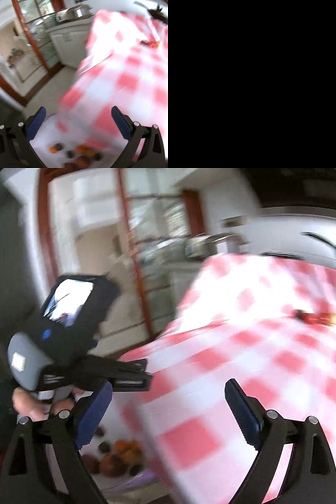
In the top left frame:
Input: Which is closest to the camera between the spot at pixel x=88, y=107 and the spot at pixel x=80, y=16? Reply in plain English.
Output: Of the spot at pixel x=88, y=107 and the spot at pixel x=80, y=16, the camera is closer to the spot at pixel x=88, y=107.
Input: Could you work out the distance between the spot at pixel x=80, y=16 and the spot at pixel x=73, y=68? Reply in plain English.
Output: Going straight from the spot at pixel x=80, y=16 to the spot at pixel x=73, y=68 covers 91.4 cm.
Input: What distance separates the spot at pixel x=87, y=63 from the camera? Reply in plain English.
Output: The estimated depth of the spot at pixel x=87, y=63 from the camera is 23.9 cm.
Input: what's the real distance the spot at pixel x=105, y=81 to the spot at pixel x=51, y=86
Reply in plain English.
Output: The 3D distance between the spot at pixel x=105, y=81 and the spot at pixel x=51, y=86 comes to 119.7 cm.
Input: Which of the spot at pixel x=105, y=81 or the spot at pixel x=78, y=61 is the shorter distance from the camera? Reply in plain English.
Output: Checking the spot at pixel x=105, y=81 against the spot at pixel x=78, y=61, the one with less depth is the spot at pixel x=105, y=81.
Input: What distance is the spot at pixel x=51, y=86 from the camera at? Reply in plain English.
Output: The distance from the camera to the spot at pixel x=51, y=86 is 123.7 cm.
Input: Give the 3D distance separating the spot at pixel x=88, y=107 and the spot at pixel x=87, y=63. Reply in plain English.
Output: A straight line from the spot at pixel x=88, y=107 to the spot at pixel x=87, y=63 would be 13.6 cm long.
